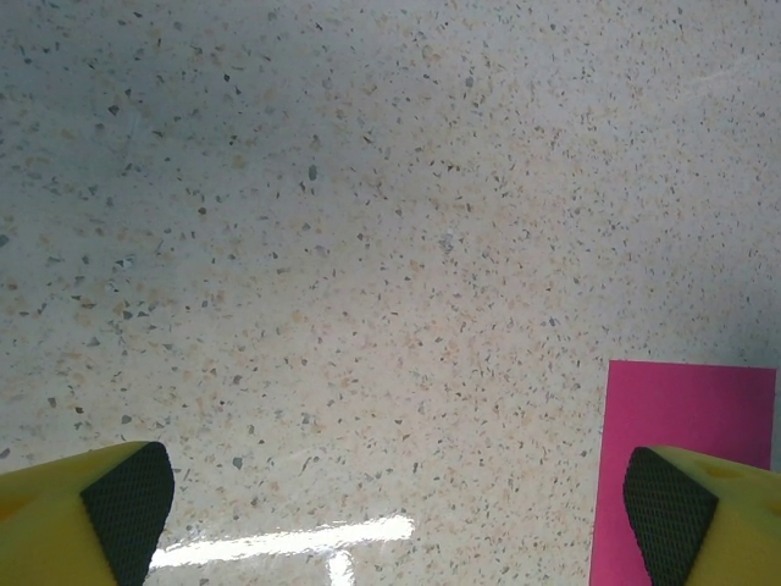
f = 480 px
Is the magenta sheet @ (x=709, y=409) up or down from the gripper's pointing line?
Move down.
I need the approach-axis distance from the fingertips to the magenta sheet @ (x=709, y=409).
0.18 m along the approach axis.
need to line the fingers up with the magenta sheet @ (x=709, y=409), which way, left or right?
Right.
